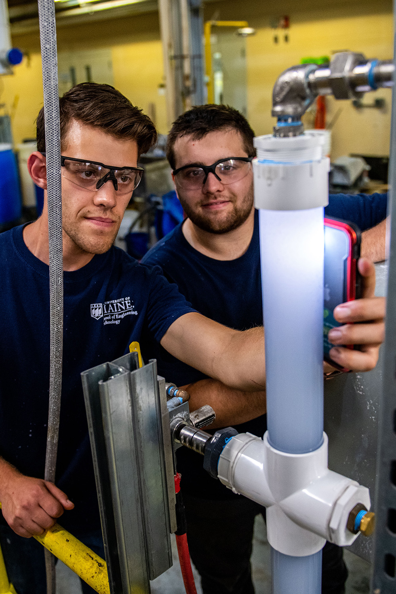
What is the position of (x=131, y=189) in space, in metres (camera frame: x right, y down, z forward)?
(-0.15, -0.24, 1.12)

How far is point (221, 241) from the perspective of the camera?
135cm

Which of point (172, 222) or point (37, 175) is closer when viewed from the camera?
point (37, 175)

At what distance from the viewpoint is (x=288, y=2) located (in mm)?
4484

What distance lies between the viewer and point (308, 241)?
0.45m

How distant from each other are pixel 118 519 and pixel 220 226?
0.87 metres

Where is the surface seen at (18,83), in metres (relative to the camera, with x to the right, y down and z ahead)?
(-2.62, -3.12, 7.14)

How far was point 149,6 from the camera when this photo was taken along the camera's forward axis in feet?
16.0

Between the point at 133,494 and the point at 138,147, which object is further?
the point at 138,147

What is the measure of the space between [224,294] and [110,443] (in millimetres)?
764

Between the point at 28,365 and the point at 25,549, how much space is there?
561 mm

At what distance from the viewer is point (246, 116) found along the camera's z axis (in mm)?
5117

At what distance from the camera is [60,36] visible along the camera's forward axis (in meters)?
6.38

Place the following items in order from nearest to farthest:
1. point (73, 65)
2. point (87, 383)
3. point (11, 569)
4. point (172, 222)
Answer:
point (87, 383)
point (11, 569)
point (172, 222)
point (73, 65)

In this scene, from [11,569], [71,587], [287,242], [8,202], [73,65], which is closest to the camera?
[287,242]

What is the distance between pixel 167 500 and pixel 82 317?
0.53 meters

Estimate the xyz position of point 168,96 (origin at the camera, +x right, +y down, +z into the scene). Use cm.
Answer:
(-23, -156, 379)

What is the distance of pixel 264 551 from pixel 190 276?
1242mm

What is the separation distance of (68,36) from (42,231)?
627cm

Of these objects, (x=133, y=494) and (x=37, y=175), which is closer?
(x=133, y=494)

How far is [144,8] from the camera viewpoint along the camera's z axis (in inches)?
195

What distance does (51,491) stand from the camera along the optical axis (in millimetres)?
851

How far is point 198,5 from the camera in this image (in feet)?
12.1
